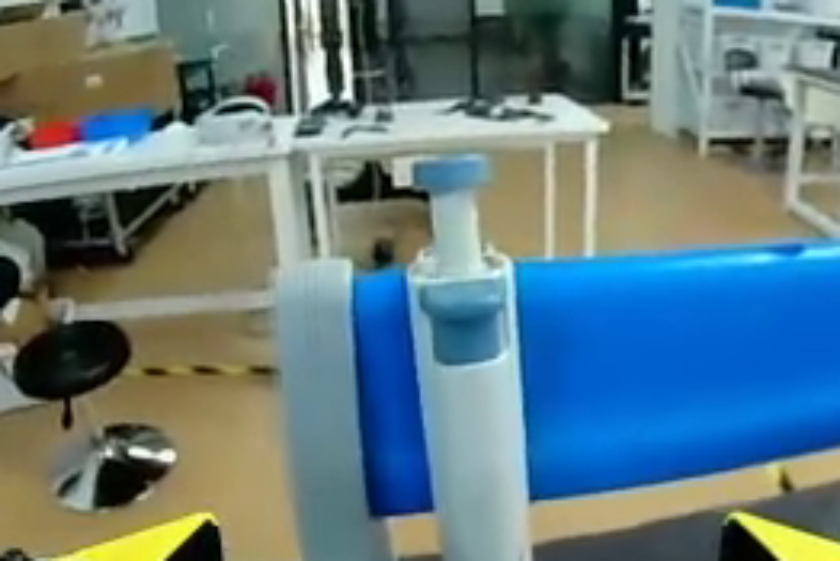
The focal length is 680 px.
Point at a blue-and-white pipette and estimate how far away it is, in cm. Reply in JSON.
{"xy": [472, 408], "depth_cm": 15.1}
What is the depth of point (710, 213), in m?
3.252
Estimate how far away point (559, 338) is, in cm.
18.5
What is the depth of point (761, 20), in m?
4.101
